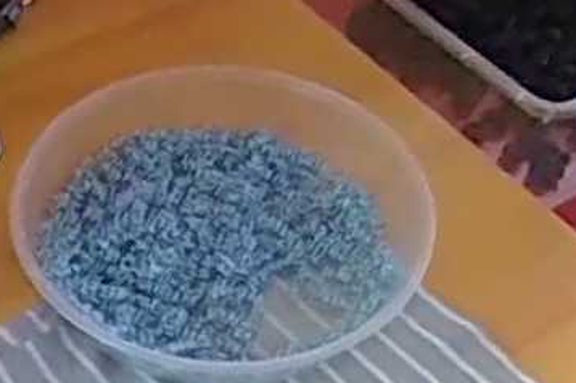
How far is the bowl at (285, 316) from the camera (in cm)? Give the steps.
Edge pixels: (9, 223), (436, 223)
Real span ~ 24.2 cm
Span in pixels = 436 - 9 = 427 px
Focal length ~ 1030 px
Distance = focal length * real span / span in pixels = 1030 * 24.2 / 427 = 58.4 cm
